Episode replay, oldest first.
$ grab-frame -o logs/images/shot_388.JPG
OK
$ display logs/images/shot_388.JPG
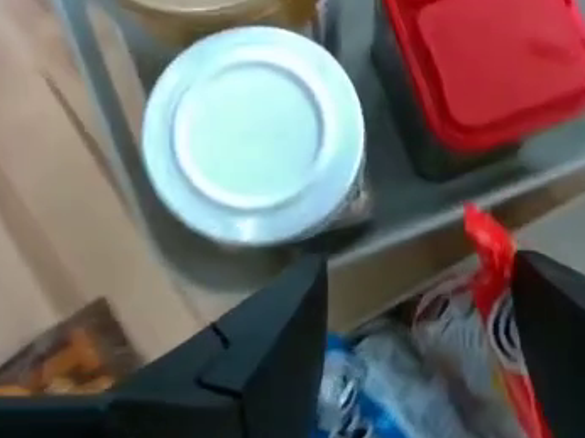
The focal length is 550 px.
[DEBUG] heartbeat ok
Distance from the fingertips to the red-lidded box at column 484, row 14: 0.071 meters.
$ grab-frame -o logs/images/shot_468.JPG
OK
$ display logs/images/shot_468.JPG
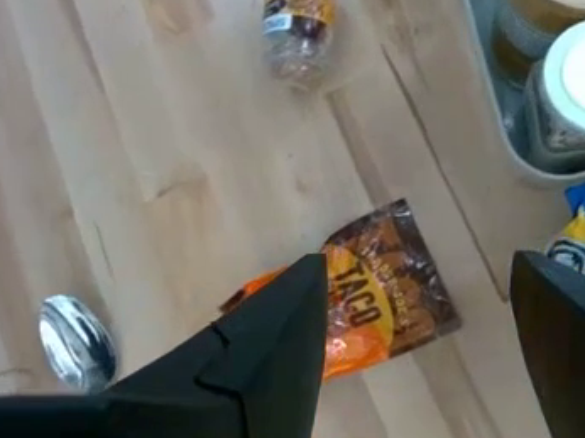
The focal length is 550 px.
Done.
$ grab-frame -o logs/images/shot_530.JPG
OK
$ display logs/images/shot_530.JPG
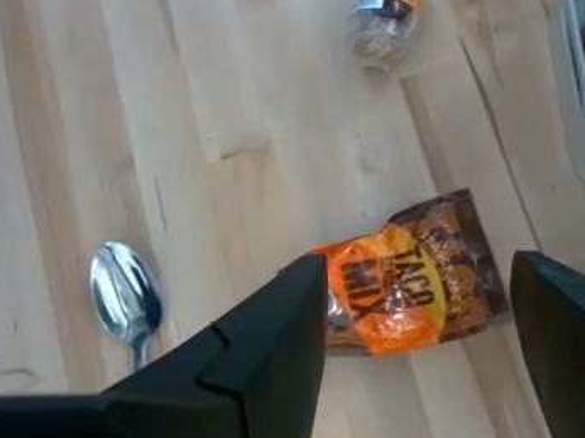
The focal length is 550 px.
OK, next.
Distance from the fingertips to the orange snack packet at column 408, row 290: 0.200 meters.
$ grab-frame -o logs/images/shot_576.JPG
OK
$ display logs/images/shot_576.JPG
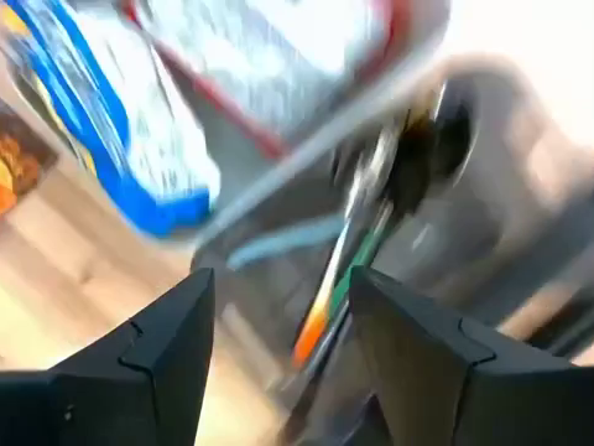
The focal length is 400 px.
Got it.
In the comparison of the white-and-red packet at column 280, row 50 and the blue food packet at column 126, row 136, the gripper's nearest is the blue food packet.
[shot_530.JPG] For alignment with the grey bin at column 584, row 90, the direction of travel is right.
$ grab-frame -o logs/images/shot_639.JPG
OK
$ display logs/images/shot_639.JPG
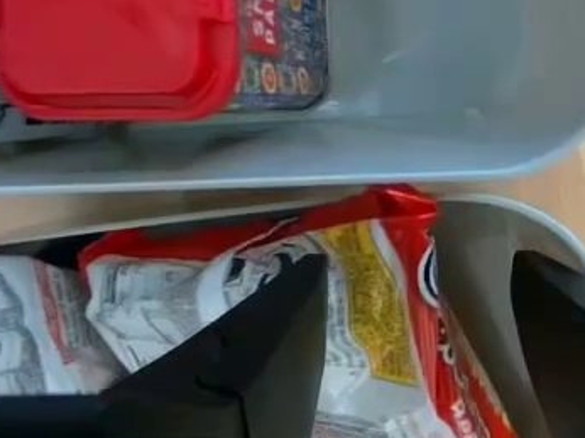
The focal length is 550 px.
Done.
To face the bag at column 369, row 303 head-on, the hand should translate 0.012 meters left and 0.004 meters down.
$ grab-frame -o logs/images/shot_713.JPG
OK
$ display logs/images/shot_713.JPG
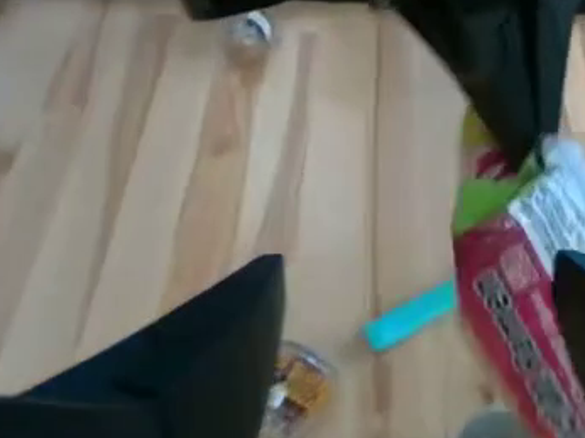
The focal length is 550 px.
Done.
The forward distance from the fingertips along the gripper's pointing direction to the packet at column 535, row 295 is 0.033 meters.
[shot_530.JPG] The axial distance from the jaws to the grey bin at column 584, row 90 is 0.148 meters.
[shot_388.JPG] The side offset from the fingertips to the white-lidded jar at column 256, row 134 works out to 0.034 meters left.
